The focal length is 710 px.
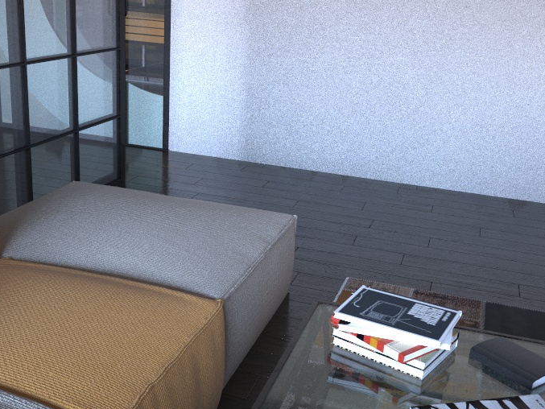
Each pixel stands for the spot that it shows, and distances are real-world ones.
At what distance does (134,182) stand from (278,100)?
1.15m

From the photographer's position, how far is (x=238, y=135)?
197 inches

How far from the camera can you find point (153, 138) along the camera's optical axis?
523 centimetres

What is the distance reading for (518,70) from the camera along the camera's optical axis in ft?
14.3

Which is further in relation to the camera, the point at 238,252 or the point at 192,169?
the point at 192,169

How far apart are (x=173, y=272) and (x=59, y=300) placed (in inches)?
17.2

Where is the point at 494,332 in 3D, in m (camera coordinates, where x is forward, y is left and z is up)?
(1.88, -0.59, -0.34)

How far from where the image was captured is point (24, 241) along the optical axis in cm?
238

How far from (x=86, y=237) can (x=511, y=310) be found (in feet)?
5.73

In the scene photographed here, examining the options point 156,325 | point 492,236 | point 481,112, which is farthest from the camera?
point 481,112

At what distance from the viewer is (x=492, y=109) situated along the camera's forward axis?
4474 millimetres

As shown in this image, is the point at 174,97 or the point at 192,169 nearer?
the point at 192,169

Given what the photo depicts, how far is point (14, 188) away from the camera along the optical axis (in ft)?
10.7

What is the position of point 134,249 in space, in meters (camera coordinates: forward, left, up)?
(2.34, 0.45, -0.15)

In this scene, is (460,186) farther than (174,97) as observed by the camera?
No

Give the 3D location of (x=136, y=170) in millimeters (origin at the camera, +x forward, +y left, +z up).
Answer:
(4646, 882, 221)

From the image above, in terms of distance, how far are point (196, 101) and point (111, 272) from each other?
296 cm

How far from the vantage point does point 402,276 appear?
3253 mm

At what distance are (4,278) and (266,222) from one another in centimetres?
103

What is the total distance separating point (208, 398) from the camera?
1.93 metres

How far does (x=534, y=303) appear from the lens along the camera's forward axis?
3.06 metres

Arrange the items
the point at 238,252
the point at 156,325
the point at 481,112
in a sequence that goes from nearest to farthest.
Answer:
the point at 156,325 < the point at 238,252 < the point at 481,112

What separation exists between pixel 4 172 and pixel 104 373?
1.82 m
